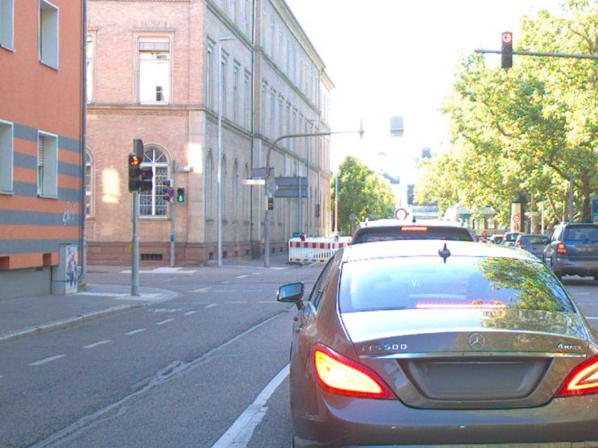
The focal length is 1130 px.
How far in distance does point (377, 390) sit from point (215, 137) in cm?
4245

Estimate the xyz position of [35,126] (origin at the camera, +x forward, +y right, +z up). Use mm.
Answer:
(24914, -5523, 1969)

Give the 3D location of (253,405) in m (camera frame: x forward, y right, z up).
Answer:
(10.08, -0.39, -1.53)

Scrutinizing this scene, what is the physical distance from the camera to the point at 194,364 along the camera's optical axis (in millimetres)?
13460

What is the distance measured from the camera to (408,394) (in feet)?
18.4

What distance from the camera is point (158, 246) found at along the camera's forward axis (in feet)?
148

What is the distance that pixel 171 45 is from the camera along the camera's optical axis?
45.4 m

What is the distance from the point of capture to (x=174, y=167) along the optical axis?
4511 centimetres

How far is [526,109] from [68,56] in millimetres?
41793

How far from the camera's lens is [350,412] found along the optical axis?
5624 mm

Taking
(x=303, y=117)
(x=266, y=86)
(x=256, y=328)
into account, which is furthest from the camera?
(x=303, y=117)

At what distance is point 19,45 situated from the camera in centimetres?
2393

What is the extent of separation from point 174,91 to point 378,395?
132 feet

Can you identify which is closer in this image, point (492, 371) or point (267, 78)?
point (492, 371)

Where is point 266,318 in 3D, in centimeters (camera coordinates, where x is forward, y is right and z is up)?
(2052, -56, -162)

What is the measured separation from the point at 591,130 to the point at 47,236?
32.4m

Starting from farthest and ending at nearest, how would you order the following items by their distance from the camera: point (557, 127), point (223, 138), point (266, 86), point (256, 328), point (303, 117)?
point (303, 117) > point (557, 127) > point (266, 86) > point (223, 138) > point (256, 328)

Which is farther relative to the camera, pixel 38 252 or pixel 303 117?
pixel 303 117

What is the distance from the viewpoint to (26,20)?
24351 mm

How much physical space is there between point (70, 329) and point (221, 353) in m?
5.43

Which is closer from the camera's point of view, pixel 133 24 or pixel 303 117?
pixel 133 24

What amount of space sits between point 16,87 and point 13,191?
2.01 meters

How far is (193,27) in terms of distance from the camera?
4510 centimetres
